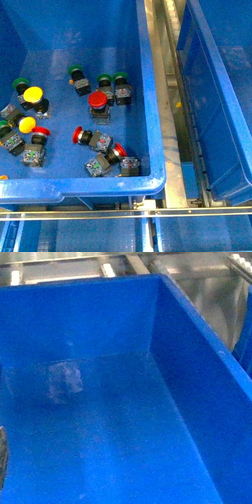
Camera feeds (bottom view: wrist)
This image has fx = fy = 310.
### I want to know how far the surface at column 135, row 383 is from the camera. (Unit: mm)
Somewhere near 627 mm.

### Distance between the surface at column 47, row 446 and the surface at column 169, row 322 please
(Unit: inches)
Roughly 12.4 in.

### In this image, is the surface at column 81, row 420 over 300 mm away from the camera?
Yes

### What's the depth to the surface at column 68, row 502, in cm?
Estimated at 43.3 cm.

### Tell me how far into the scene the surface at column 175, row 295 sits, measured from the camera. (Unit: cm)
55.6 cm from the camera.

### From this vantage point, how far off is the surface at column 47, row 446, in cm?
The camera is 50.6 cm from the surface at column 47, row 446.

